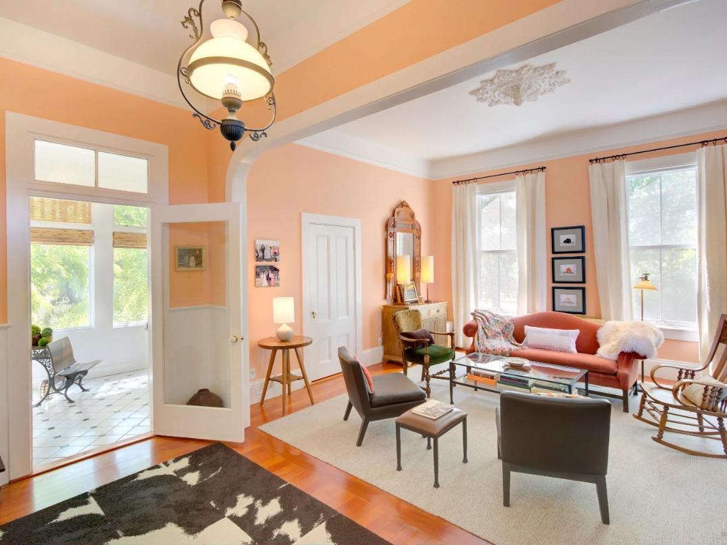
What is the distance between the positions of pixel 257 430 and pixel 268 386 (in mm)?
689

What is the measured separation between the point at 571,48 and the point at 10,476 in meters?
5.50

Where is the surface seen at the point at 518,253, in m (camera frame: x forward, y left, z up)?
(5.80, -2.42, 0.29)

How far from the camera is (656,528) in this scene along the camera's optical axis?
2144mm

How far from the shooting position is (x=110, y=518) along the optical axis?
88.9 inches

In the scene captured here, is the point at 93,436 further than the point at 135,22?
Yes

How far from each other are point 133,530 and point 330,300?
3240 mm

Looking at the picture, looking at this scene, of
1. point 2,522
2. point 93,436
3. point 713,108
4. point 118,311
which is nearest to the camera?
point 2,522

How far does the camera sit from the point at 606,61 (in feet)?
11.0

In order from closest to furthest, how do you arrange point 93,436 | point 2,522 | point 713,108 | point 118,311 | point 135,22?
point 2,522 < point 135,22 < point 93,436 < point 713,108 < point 118,311

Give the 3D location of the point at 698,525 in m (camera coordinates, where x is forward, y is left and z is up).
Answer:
(2.17, -1.94, -1.47)

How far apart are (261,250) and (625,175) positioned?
190 inches

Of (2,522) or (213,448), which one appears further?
(213,448)

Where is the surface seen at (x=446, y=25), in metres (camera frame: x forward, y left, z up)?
(1.96, -0.44, 1.31)

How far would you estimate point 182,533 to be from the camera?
7.02 ft

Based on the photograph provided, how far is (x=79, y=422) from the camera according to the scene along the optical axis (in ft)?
12.1

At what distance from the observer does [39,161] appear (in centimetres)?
281

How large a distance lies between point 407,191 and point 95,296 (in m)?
5.04

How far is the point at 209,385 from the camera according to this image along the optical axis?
3.44 metres

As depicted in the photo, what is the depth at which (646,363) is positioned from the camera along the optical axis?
4950 millimetres

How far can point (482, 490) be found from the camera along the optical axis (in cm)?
253

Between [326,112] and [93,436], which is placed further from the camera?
[93,436]

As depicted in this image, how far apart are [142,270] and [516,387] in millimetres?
5548
